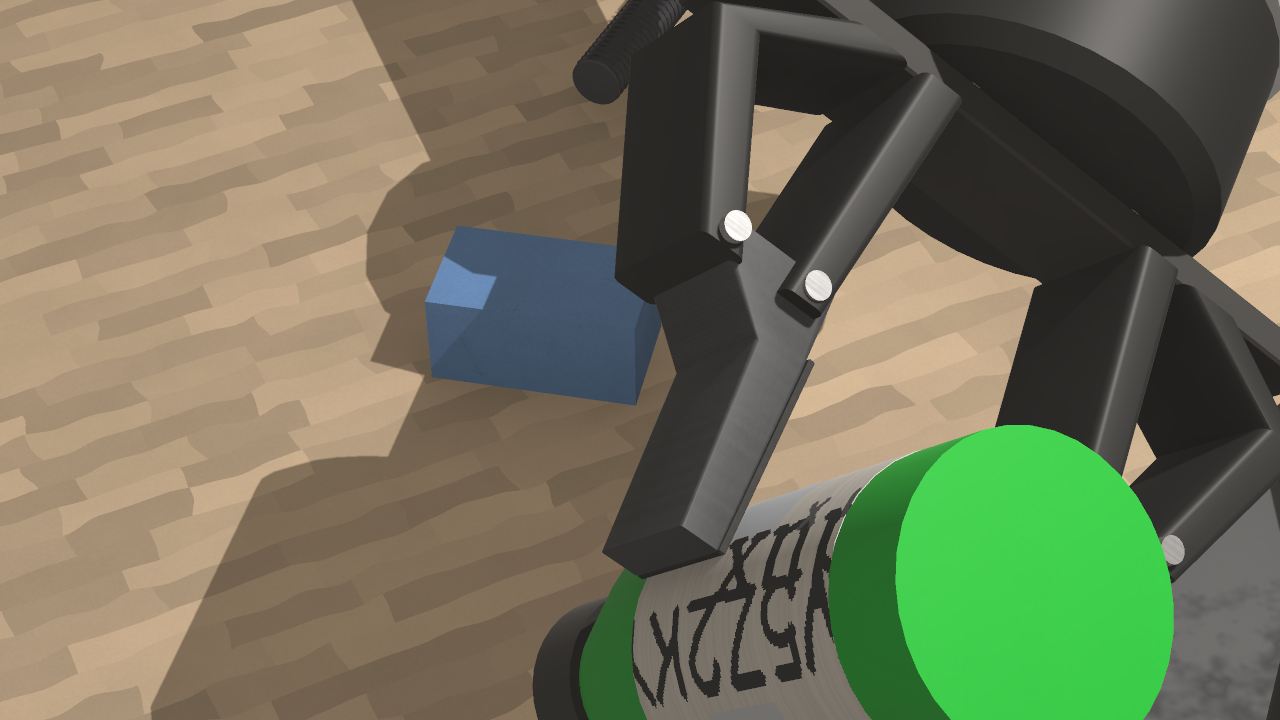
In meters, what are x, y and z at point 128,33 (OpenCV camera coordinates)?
(-0.159, -0.102, 0.789)

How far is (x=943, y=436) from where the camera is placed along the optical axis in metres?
0.651

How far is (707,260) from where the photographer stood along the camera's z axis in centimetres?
36.3

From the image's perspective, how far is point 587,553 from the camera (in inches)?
24.48

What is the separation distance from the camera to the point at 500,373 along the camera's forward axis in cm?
66.3

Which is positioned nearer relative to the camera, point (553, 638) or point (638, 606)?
point (638, 606)

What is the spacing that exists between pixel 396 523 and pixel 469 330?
0.187 ft

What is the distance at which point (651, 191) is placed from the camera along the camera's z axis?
0.373 meters

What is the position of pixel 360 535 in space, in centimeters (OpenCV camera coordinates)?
(-6.9, 4.3, 62.7)

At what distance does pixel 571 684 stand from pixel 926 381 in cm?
28.8

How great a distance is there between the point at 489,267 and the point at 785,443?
0.295 feet

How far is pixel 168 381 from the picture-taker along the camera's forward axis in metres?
0.670

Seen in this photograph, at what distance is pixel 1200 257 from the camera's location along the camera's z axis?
2.302 feet

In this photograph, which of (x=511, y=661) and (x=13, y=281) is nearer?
(x=511, y=661)

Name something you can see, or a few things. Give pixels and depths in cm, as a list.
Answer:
- block (538, 317): 64.7 cm

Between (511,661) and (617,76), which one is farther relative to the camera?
(617,76)

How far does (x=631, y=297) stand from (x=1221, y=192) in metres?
0.276

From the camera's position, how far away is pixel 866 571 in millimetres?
313
